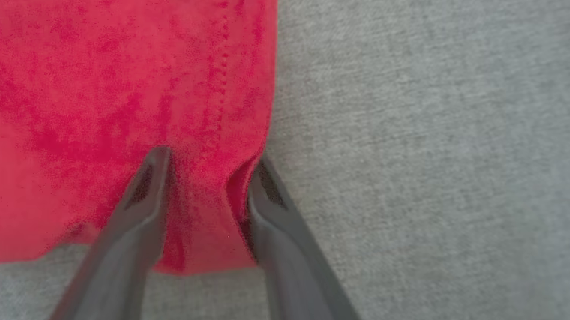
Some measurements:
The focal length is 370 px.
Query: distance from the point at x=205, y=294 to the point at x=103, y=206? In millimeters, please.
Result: 37 millimeters.
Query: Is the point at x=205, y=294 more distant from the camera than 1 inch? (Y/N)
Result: Y.
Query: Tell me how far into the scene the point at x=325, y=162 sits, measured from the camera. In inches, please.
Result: 3.9 inches.
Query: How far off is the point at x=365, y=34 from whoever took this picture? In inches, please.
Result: 4.1 inches.
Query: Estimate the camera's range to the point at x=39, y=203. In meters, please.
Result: 0.093 meters.
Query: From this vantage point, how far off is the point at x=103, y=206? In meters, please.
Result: 0.096 meters.
